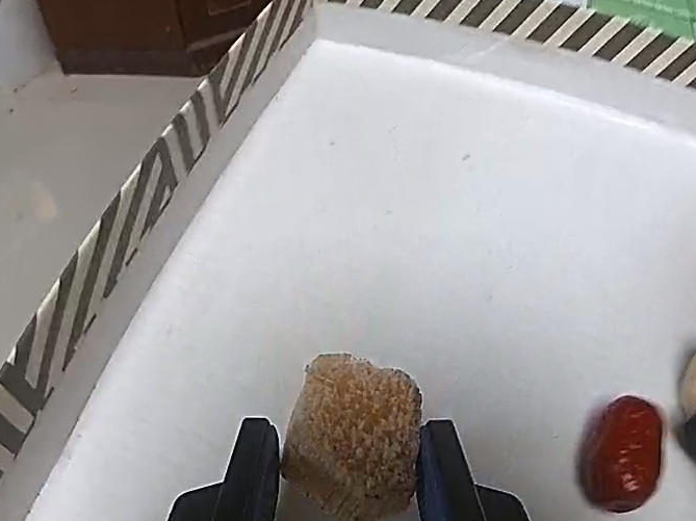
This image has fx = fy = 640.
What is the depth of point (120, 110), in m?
1.444
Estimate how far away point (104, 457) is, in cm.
14.7
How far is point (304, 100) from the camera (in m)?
0.220
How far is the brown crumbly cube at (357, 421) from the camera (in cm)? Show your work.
Real size: about 3.1 cm
Edges: (339, 519), (369, 362)
Size in the image = sqrt((369 - 339)^2 + (519 - 362)^2) = 160 px
Depth = focal length * real size / size in the image = 640 * 3.1 / 160 = 12.4 cm
